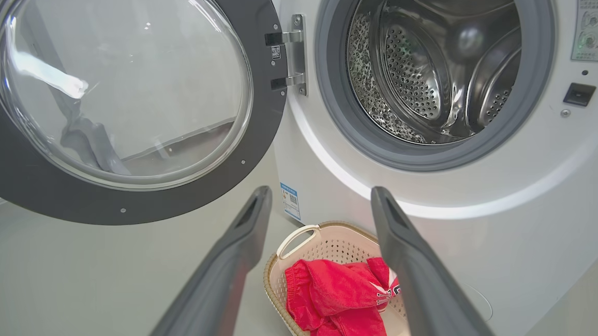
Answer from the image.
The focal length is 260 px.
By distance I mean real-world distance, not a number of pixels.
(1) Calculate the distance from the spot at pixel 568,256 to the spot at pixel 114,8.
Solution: Around 58.5 centimeters.
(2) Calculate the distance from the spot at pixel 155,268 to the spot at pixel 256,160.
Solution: Around 40.2 centimeters.
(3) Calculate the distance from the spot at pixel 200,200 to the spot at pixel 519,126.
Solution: Around 46.0 centimeters.
